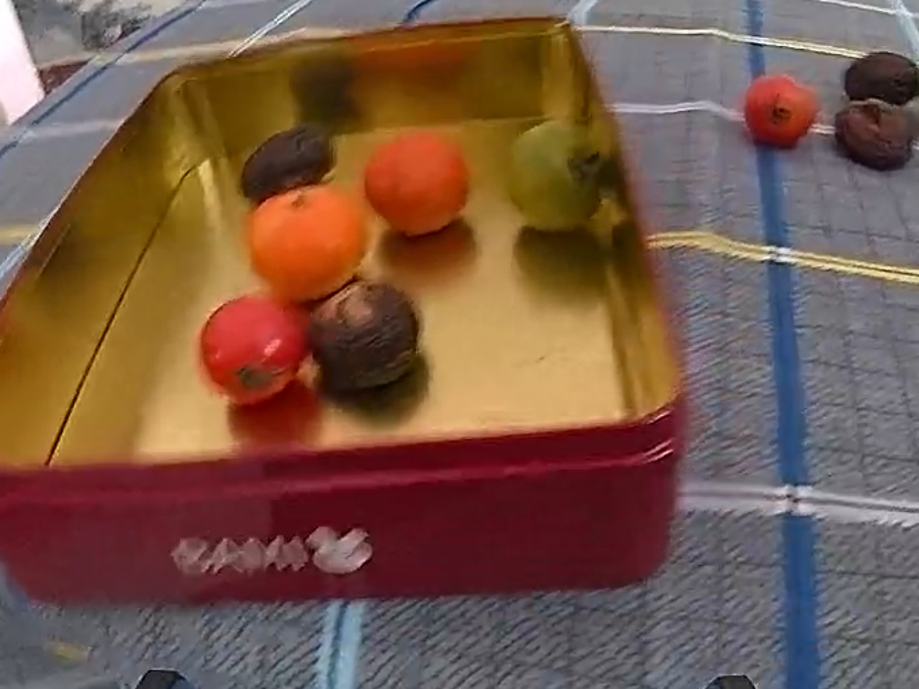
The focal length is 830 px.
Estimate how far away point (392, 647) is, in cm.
18.6
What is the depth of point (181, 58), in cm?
47.7
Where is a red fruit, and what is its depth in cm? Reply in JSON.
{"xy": [254, 345], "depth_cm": 22.2}
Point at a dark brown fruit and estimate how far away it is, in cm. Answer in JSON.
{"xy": [360, 333], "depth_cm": 22.6}
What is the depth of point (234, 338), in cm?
22.2
